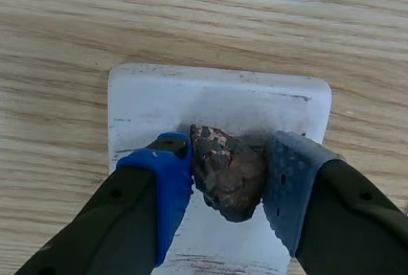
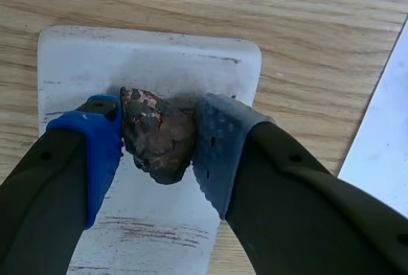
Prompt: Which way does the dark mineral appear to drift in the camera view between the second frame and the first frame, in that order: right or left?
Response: Right.

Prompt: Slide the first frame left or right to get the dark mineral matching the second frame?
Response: Left.

